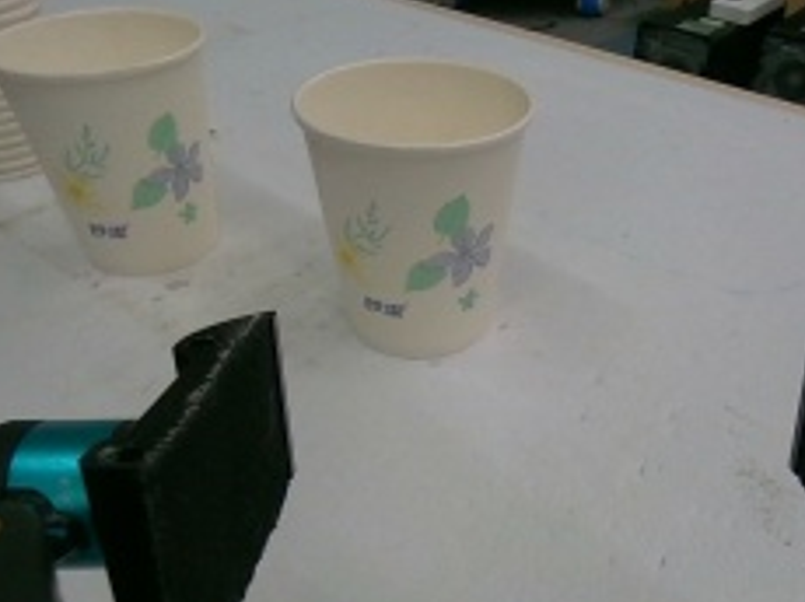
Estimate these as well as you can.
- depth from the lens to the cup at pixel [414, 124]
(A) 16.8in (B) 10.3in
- (B) 10.3in
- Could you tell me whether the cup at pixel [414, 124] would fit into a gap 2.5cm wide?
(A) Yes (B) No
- (B) No
